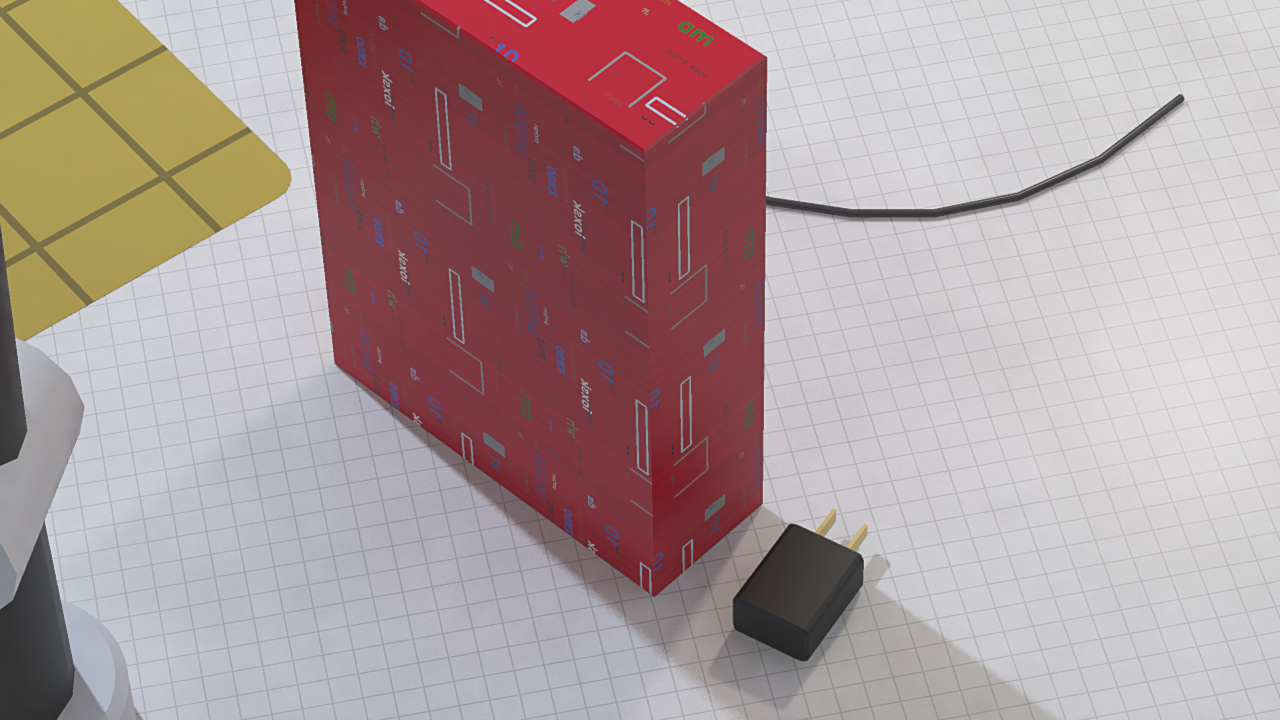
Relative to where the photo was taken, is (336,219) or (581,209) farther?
(336,219)

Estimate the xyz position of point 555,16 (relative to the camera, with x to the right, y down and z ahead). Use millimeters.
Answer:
(-27, -109, 1297)

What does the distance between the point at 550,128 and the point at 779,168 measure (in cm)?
28.5

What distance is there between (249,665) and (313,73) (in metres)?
0.207

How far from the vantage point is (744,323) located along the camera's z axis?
136.9 centimetres

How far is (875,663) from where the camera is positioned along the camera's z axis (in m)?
1.408

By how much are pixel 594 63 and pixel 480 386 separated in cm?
18.2

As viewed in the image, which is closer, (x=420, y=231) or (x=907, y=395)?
(x=420, y=231)

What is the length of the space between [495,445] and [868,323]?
157 millimetres

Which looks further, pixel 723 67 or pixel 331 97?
pixel 331 97

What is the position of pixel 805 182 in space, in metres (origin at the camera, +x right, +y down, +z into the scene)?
(0.063, -0.068, 1.558)

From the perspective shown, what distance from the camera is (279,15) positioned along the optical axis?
1623 millimetres

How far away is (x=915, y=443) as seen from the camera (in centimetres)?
147.2

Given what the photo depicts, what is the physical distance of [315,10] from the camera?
1.354 metres

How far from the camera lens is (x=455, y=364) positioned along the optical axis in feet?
4.698

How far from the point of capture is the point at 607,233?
1303mm

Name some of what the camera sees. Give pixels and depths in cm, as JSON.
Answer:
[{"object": "box", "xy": [554, 251], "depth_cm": 133.4}]

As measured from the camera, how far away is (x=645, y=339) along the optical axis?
1.325 meters
